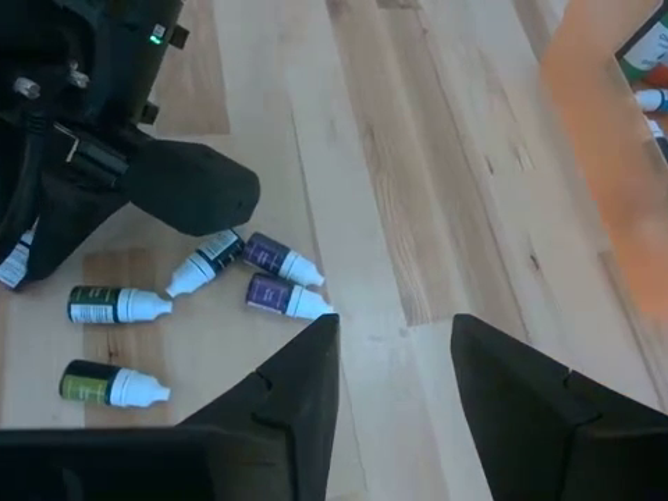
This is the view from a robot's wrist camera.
Q1. Between the spot at x=164, y=89 and the spot at x=114, y=102, which is nearer the lens?
A1. spot at x=114, y=102

Q2. What distance is the spot at x=434, y=100 from the camera at, in mm? No need to be exact.
A2. 344

Q3. Looking at this photo, what's the depth of the spot at x=347, y=279, in mm? No need to be exact.
A3. 277

Q4. Taking 130 mm as the threshold, is the spot at x=209, y=210 beyond it from the camera? Reply YES or NO.
A4. YES

